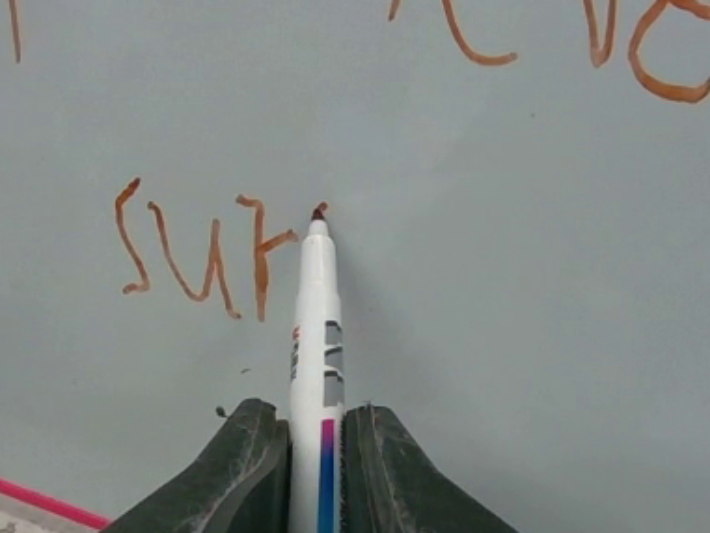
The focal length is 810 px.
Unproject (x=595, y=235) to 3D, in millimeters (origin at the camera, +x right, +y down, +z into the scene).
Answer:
(54, -7, 183)

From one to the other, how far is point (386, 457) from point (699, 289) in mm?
105

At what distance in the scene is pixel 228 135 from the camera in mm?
203

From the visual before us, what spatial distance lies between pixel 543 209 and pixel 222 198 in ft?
0.266

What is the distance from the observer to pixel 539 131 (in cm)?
17.8

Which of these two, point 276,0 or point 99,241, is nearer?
point 276,0

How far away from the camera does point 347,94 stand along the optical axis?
18.8cm

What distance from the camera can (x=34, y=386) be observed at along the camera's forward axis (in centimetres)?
26.4

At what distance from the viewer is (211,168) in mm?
208

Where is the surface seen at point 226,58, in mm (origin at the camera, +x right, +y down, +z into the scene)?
(-31, -49, 195)

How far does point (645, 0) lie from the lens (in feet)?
0.529

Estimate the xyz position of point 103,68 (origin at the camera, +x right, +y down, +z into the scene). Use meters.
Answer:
(-0.064, -0.050, 0.206)

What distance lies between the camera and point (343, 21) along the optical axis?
0.182 metres

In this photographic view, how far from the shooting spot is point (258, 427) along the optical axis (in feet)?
0.400

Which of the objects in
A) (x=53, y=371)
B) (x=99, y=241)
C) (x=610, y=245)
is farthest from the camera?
(x=53, y=371)

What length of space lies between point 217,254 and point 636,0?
0.388 feet

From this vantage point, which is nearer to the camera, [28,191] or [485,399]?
[485,399]

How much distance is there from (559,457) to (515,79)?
0.098m

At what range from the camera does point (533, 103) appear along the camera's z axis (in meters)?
0.176

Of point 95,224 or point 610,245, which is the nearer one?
point 610,245

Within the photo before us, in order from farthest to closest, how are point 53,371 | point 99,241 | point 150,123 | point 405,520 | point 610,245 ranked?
point 53,371, point 99,241, point 150,123, point 610,245, point 405,520

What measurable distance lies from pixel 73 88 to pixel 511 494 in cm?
16.0
